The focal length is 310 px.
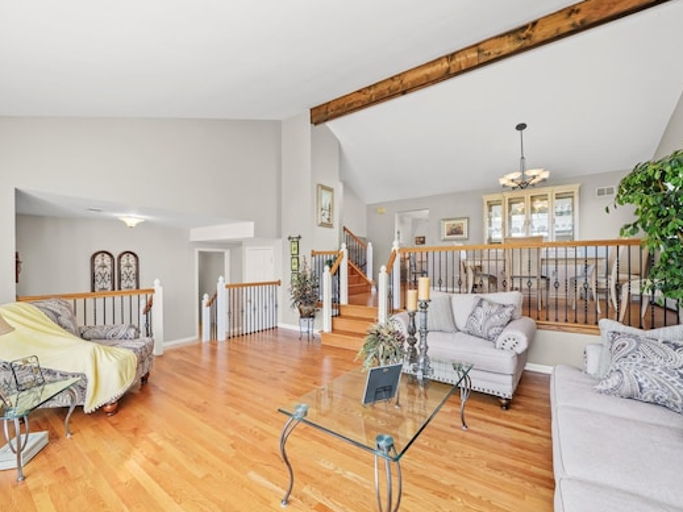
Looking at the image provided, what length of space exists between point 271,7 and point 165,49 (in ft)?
3.28

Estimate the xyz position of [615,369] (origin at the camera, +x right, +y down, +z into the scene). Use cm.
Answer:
(161, 66, 182)

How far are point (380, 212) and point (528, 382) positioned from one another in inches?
222

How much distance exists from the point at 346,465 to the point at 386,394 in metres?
0.56

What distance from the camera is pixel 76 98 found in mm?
3145

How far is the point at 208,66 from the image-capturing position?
3.18 metres

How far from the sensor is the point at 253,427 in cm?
238

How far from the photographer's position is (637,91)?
4.11 meters

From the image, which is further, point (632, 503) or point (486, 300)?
point (486, 300)

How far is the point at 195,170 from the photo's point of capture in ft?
15.2

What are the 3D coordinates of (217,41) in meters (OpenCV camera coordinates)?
(-1.11, -1.92, 2.81)

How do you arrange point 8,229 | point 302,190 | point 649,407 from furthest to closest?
point 302,190 > point 8,229 > point 649,407

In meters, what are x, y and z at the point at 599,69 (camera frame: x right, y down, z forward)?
(3.24, -2.35, 3.90)

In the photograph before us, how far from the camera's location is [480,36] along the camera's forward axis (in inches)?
147

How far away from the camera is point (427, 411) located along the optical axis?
176 cm

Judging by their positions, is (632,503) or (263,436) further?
(263,436)

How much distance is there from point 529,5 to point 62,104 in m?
4.90

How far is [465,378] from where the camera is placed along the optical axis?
2249 mm

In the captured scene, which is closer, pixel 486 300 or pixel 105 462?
pixel 105 462

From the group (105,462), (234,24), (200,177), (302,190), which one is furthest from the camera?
(302,190)

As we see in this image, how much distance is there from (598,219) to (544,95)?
2.65 meters

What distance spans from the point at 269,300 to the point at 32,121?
3.90 m

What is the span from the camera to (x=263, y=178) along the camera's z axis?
5604mm
